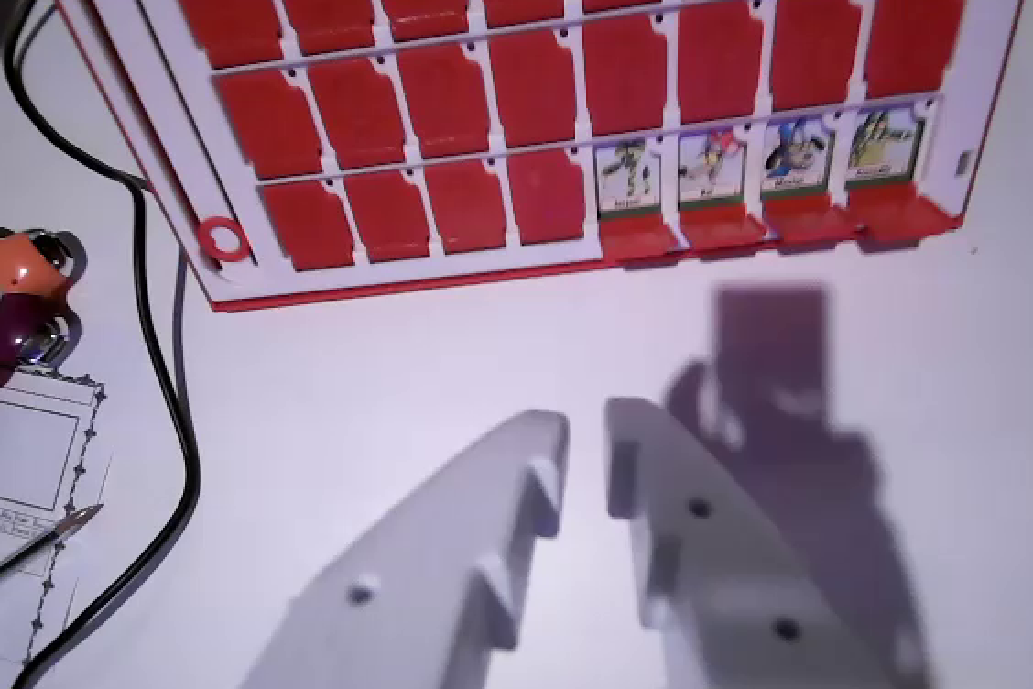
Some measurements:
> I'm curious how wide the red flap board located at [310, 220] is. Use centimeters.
2.8 cm.
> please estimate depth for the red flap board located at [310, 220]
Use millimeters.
248 mm.
